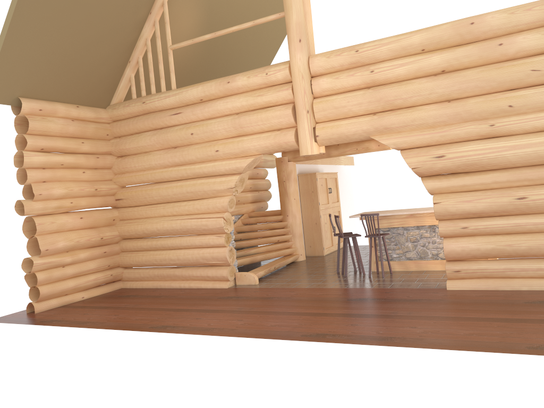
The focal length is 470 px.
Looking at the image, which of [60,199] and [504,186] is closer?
[504,186]

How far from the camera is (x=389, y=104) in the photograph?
8.37 meters

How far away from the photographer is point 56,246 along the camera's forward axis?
9.92 m

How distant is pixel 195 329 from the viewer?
7.14 meters

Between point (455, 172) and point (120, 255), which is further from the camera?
point (120, 255)

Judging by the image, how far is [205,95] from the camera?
10.2 m

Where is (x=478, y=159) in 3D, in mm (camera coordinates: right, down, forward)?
(3361, -722, 7671)

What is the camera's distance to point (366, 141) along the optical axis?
1195cm

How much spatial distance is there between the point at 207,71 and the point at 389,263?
7.72m

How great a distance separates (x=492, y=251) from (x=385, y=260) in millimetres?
2855

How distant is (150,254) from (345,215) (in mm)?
8361

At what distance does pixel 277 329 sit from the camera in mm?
6672

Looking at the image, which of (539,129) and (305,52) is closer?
(539,129)

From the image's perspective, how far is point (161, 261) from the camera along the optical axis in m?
11.0

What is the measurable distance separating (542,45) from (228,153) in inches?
233

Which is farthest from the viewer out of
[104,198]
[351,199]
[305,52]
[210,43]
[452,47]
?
[351,199]

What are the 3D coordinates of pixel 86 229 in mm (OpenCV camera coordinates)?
(-4269, 580, 10831)

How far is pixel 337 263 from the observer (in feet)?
35.9

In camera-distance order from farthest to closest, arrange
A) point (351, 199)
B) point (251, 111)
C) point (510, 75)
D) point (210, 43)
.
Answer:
point (351, 199)
point (210, 43)
point (251, 111)
point (510, 75)

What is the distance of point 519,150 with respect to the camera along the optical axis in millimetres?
7381

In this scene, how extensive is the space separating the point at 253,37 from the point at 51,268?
8874 millimetres

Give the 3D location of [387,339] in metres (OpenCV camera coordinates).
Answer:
(1.41, 1.66, 5.77)

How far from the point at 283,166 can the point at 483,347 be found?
848cm
